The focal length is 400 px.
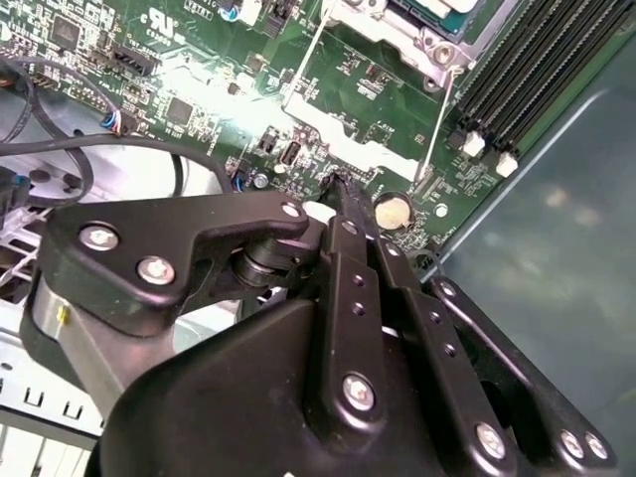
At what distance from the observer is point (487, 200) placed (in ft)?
0.705

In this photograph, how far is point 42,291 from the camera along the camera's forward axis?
7.4cm

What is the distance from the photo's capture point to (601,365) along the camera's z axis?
26.8 cm

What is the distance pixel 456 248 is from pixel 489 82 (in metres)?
0.089

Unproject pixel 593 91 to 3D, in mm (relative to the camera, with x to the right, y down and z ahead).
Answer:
(127, -66, 179)

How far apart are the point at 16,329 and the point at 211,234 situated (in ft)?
0.455

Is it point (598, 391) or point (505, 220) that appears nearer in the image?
point (505, 220)

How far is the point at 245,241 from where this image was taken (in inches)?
4.12

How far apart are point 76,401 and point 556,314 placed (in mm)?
277

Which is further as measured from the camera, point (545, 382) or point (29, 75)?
point (29, 75)

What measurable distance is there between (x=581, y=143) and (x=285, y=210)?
0.149 metres

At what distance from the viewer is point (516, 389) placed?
0.100 meters

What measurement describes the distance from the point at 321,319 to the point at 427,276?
0.540ft

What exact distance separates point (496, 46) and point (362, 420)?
0.177 m

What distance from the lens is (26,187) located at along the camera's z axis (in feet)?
0.563

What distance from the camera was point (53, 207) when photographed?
21.4cm

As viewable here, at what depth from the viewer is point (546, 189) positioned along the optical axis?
0.193 meters

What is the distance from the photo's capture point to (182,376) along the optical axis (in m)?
0.061

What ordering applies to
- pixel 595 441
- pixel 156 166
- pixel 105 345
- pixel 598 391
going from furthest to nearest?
1. pixel 598 391
2. pixel 156 166
3. pixel 595 441
4. pixel 105 345

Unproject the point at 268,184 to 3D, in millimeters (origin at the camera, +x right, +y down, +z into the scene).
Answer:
(-26, -28, 217)

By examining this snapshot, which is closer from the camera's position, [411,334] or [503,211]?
[411,334]

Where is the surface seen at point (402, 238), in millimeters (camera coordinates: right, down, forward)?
(51, 2, 232)

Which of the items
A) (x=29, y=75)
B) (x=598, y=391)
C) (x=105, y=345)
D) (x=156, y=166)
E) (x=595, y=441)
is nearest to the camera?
(x=105, y=345)
